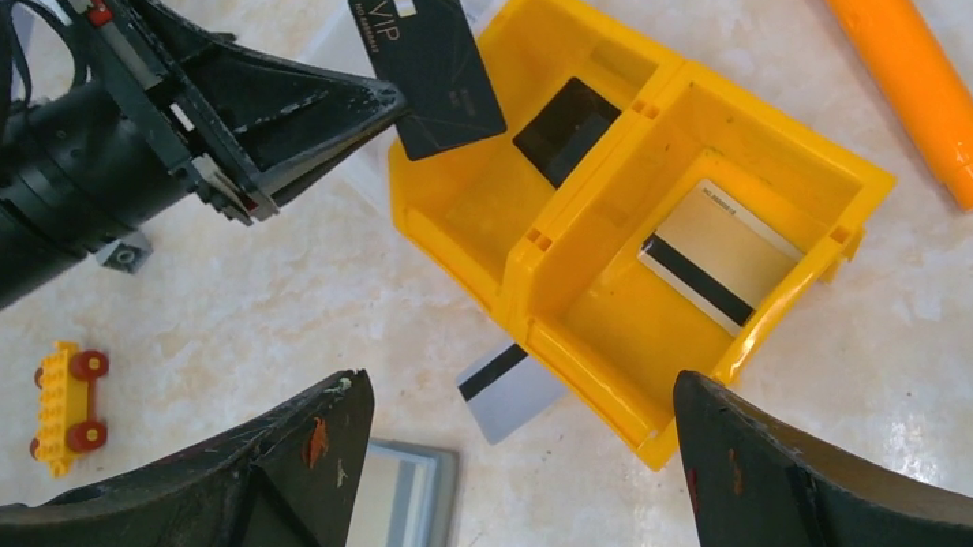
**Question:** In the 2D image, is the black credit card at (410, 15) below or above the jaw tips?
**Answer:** Above.

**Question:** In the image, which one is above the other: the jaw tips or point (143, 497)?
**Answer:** The jaw tips.

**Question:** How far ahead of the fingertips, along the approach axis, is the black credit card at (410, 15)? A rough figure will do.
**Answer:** 21 centimetres.

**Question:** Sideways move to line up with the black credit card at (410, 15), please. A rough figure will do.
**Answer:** 6 centimetres left.

